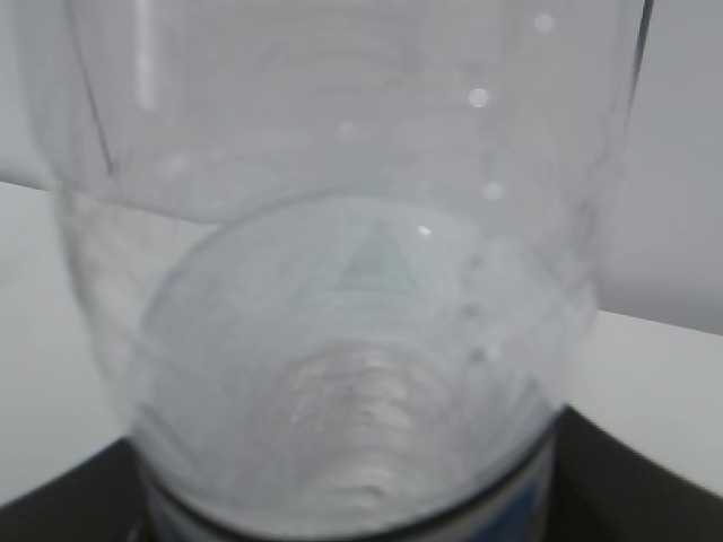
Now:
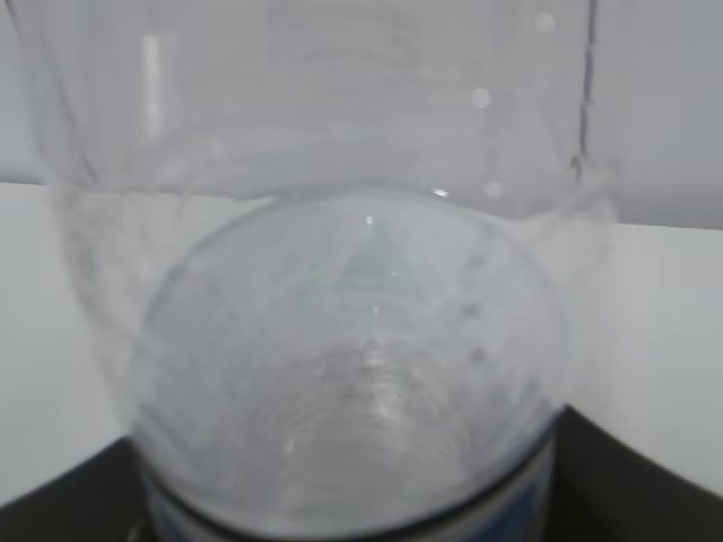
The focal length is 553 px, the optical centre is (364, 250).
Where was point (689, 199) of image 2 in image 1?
[685, 298]
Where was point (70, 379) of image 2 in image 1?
[92, 411]
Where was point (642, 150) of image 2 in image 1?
[645, 249]
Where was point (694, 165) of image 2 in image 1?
[692, 269]
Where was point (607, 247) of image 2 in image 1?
[604, 341]
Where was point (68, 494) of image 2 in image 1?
on the gripper
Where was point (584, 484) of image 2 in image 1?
on the gripper
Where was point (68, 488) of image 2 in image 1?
on the gripper
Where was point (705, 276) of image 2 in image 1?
[691, 384]
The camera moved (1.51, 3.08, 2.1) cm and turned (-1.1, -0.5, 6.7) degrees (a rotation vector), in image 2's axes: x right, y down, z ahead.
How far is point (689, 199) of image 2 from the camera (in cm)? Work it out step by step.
In image 1: (685, 298)
Lens distortion: small
With the camera's turn undone = (685, 298) rotated by (1.1, 0.5, -6.7) degrees = (694, 249)
Parallax in y = 249 - 199 = 50 px
Pixels from centre = 249 - 250 = -1 px
Depth = (focal length × move down - pixels from centre × move ahead) / parallax = (553 × 3.08 - (-1) × 2.1) / 50 = (1703.24 - (-2.1)) / 50 = 1705.34 / 50 = 34.1 cm
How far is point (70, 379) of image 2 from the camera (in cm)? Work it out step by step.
In image 1: (92, 411)
Lens distortion: small
With the camera's turn undone = (92, 411) rotated by (1.1, 0.5, -6.7) degrees = (119, 429)
Parallax in y = 429 - 379 = 50 px
Pixels from centre = 429 - 250 = 179 px
Depth = (focal length × move down - pixels from centre × move ahead) / parallax = (553 × 3.08 - 179 × 2.1) / 50 = (1703.24 - 375.9) / 50 = 1327.34 / 50 = 26.5 cm
